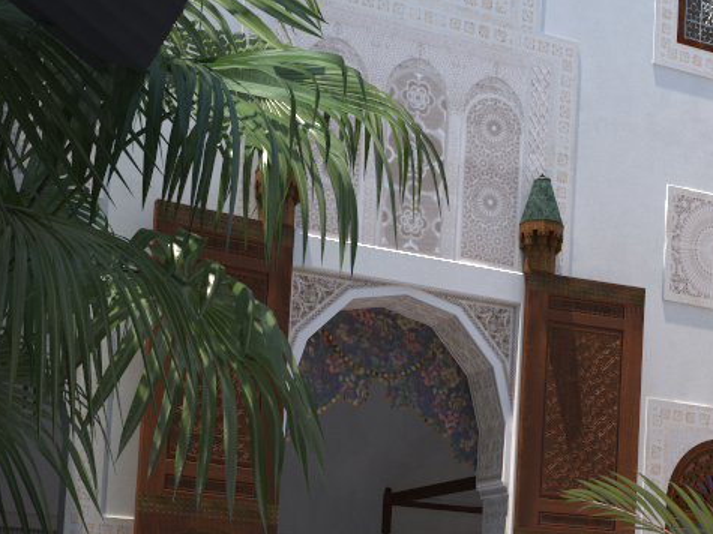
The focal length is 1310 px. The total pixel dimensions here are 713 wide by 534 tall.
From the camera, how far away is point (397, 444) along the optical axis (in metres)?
8.53

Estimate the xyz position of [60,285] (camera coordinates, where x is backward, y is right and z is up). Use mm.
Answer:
(-2880, -625, -45)

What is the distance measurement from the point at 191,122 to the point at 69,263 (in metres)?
2.64

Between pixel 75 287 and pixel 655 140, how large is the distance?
405cm

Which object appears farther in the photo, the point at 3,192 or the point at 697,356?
the point at 697,356

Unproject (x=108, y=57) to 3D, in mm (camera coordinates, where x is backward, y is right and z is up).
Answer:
(-3157, -551, 452)

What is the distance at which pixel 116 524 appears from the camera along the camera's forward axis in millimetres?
5022

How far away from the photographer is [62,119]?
2998 millimetres

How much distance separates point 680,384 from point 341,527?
2894 millimetres

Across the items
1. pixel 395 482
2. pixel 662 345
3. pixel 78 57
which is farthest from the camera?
pixel 395 482

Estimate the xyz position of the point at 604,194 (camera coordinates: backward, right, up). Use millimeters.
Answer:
(-6200, 1136, 326)

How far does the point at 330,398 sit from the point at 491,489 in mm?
827

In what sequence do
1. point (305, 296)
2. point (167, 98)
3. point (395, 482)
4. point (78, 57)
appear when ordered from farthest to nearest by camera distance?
point (395, 482) → point (305, 296) → point (167, 98) → point (78, 57)

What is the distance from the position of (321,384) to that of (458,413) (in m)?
0.67

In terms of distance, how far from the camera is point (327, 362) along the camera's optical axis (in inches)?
229

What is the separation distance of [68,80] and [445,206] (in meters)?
2.97

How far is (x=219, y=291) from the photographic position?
4.02 meters

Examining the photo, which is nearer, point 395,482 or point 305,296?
point 305,296

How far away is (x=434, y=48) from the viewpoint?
603cm

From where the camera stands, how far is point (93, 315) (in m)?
4.72

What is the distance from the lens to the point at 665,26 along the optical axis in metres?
6.52

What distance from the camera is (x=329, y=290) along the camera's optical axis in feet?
18.3

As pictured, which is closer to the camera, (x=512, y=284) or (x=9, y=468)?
(x=9, y=468)
